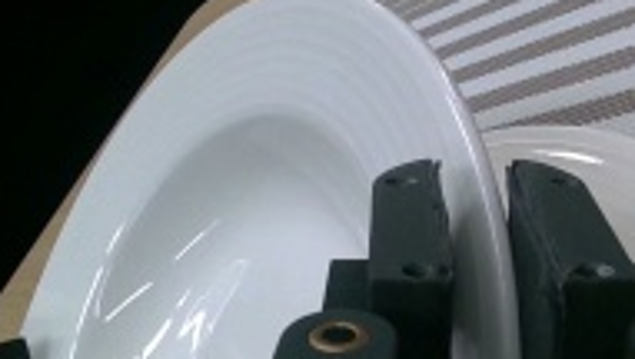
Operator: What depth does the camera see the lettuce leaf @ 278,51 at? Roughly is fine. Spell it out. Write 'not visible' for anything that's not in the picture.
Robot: not visible
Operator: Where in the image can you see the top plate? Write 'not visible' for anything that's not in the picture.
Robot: 227,194
